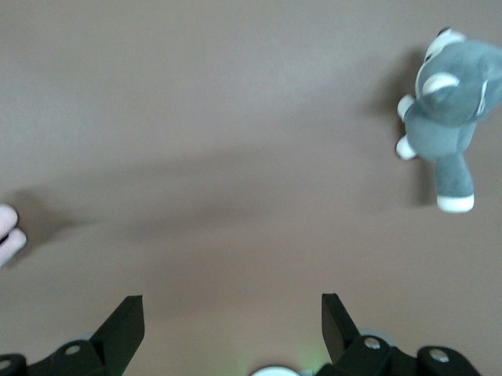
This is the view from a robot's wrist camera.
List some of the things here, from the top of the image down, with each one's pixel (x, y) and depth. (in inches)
gray plush toy: [459, 80]; 15.6 in
pink plush toy: [12, 239]; 23.1 in

